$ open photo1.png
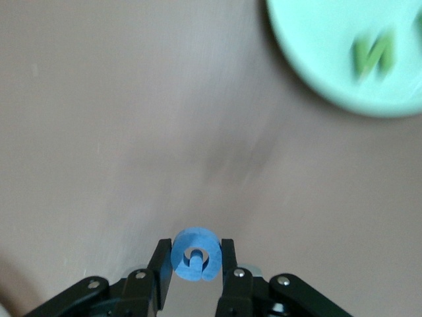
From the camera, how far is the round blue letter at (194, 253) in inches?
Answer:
6.0
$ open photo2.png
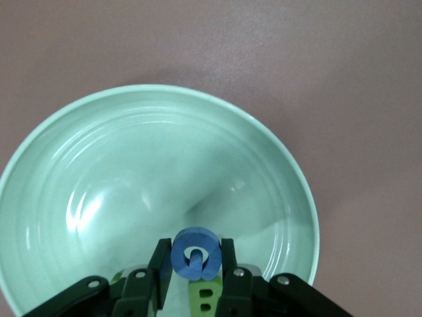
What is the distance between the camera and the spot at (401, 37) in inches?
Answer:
6.2
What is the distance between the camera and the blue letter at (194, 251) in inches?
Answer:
5.9
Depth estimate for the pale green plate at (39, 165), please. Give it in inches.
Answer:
6.1
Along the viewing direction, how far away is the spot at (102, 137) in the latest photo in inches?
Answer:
6.3
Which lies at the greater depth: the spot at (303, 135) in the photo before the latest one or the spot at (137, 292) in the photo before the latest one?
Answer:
spot at (303, 135) in the photo before the latest one
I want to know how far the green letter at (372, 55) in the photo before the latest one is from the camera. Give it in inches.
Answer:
8.2
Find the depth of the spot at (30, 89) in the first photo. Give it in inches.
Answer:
8.4
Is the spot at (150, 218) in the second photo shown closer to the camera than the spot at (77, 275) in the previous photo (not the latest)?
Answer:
yes
